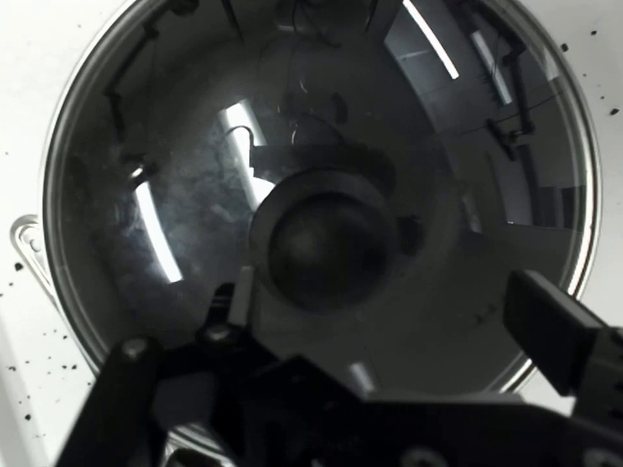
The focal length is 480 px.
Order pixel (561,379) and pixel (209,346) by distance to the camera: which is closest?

pixel (209,346)

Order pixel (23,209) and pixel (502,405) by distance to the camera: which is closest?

pixel (502,405)

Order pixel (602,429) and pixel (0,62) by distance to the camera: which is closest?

pixel (602,429)

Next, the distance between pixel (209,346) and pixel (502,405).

6.5 centimeters

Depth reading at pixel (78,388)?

33.9 centimeters

